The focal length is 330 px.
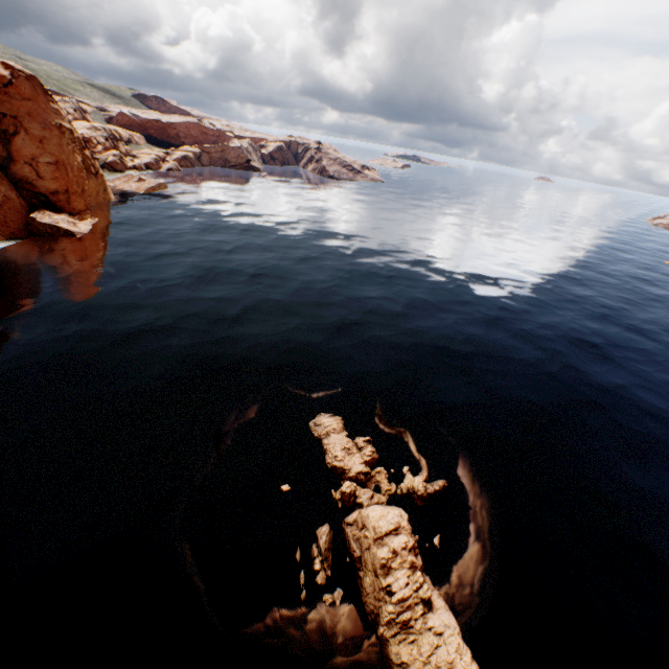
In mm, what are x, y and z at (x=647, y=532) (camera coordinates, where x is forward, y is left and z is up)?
(20766, -19435, -12297)

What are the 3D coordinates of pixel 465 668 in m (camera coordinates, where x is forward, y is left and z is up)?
(13.12, -5.14, -13.10)

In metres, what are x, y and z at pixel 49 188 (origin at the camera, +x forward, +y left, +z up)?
(50.75, 43.22, 22.12)

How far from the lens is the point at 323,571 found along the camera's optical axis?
16.4 m

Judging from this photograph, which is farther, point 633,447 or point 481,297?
point 481,297

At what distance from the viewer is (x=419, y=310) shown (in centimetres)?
4266

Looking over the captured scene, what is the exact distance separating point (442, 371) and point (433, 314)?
12.1 m

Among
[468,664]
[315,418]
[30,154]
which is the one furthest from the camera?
[30,154]

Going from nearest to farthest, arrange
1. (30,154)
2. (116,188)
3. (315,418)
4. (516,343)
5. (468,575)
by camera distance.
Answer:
(468,575) → (315,418) → (516,343) → (30,154) → (116,188)

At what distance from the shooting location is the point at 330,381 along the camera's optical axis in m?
28.8

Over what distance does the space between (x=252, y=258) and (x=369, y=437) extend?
3531cm

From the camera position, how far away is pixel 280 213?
73.9 meters

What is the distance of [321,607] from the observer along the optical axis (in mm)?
15312

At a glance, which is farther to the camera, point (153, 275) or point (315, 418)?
point (153, 275)

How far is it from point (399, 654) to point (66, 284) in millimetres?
43023

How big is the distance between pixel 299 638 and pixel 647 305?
232ft

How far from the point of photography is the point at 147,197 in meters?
70.5

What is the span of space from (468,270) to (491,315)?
55.8 feet

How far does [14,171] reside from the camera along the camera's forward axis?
4728 centimetres

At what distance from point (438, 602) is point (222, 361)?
73.2ft

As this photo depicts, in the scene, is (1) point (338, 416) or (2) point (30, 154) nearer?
(1) point (338, 416)

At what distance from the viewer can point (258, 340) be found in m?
32.3

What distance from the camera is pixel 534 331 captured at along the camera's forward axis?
138 ft
